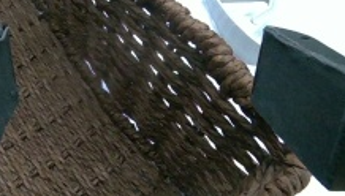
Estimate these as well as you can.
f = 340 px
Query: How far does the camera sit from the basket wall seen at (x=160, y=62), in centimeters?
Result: I'd estimate 16.1 centimeters.
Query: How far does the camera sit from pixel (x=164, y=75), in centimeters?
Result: I'd estimate 16.5 centimeters.
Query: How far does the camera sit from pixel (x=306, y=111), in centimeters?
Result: I'd estimate 9.5 centimeters.
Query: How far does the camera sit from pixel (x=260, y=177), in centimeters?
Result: I'd estimate 12.7 centimeters.
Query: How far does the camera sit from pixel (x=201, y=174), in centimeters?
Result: I'd estimate 18.9 centimeters.
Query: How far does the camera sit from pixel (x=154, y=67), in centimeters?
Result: I'd estimate 16.9 centimeters.
